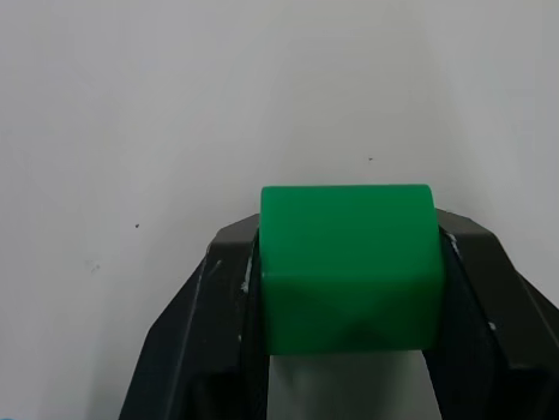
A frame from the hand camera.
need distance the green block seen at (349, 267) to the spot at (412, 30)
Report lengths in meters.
About 0.10 m.

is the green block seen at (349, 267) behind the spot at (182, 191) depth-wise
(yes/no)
no

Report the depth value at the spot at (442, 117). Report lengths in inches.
Around 5 in.

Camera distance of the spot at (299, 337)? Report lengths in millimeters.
About 77 mm.

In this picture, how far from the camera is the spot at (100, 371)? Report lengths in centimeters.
Approximately 10 cm.

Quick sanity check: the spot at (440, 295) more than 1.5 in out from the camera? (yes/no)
yes

